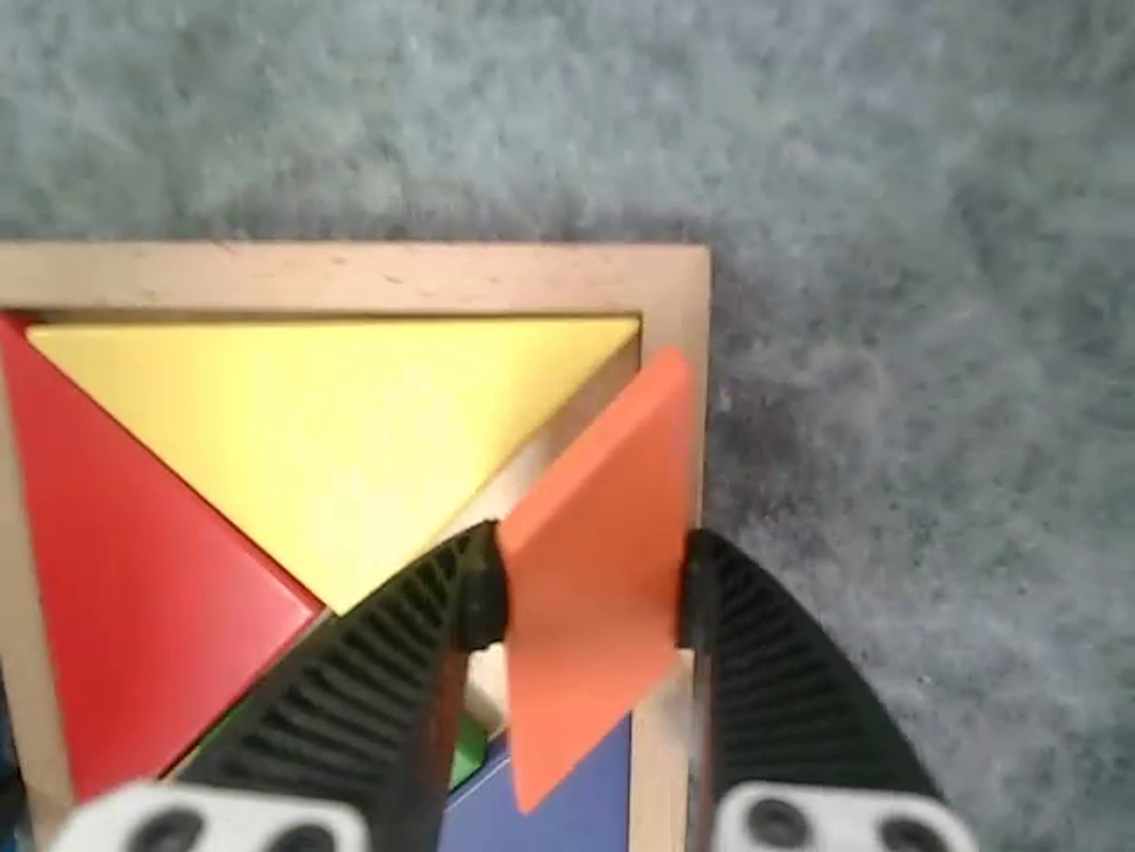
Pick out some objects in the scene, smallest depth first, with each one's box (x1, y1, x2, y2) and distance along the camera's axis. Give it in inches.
1. wooden puzzle tray: [0, 243, 711, 852], 4.8 in
2. yellow triangle block: [28, 318, 638, 612], 5.1 in
3. red triangle block: [0, 316, 319, 801], 5.4 in
4. blue triangle block: [438, 717, 631, 852], 5.5 in
5. green block: [449, 714, 488, 790], 5.5 in

